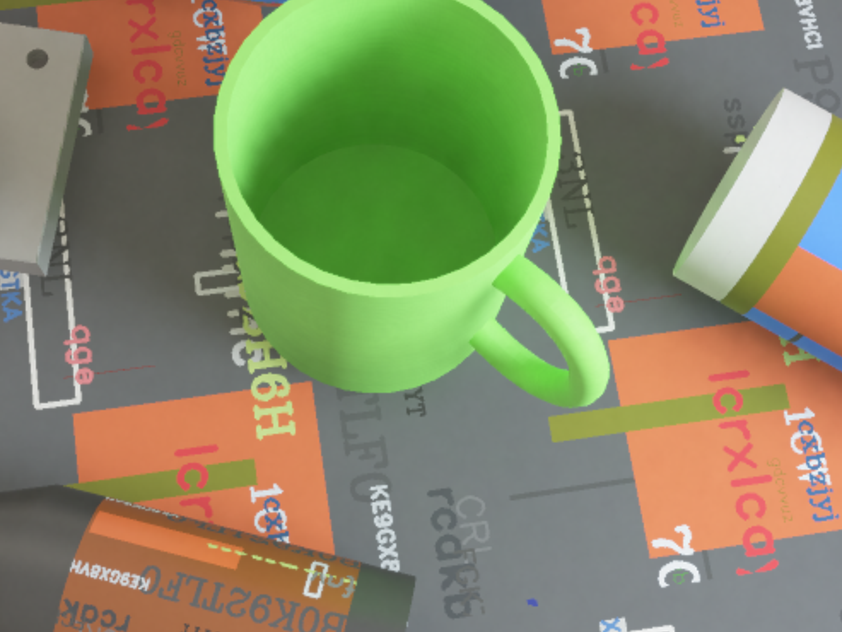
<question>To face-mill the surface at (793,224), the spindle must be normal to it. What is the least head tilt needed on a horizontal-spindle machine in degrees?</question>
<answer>62</answer>
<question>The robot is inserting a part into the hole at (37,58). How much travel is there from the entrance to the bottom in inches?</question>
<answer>0.3</answer>
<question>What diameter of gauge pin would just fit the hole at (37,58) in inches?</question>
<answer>0.3</answer>
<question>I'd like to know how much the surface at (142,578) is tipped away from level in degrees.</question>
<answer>12</answer>
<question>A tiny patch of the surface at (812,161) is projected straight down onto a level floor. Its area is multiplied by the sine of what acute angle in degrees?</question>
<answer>84</answer>
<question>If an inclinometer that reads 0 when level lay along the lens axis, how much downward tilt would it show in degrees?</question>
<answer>75</answer>
